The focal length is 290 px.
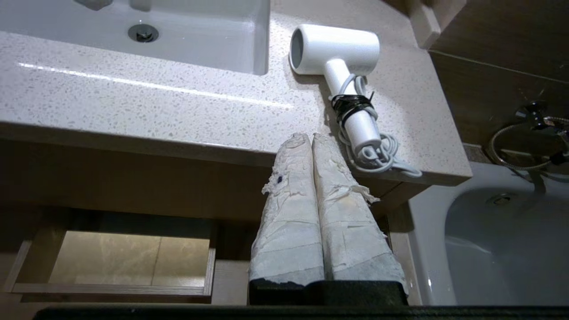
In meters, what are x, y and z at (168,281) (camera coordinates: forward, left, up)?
(0.796, 0.329, -0.341)

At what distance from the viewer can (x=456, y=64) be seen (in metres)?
0.589

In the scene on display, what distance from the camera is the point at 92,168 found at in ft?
1.366

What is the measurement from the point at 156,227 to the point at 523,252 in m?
1.210

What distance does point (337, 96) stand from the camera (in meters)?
0.362

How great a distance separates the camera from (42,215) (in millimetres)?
658

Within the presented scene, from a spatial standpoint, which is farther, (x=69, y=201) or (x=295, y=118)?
(x=69, y=201)

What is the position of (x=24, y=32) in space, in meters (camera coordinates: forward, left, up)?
(0.527, 0.487, 0.237)

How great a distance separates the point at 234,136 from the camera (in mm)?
356

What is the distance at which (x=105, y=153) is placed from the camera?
1.238 feet

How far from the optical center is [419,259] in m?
0.571

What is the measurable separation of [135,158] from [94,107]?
0.086 metres

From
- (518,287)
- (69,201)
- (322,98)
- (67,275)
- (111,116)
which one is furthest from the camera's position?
(518,287)

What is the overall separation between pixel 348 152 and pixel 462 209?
28.77 inches

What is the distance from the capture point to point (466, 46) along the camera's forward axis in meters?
0.552

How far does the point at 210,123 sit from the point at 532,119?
0.788 meters

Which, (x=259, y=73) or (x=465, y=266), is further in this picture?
(x=465, y=266)

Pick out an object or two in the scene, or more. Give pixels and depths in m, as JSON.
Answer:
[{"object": "hair dryer", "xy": [338, 58], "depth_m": 0.401}, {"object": "tabletop", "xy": [134, 106], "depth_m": 0.348}]
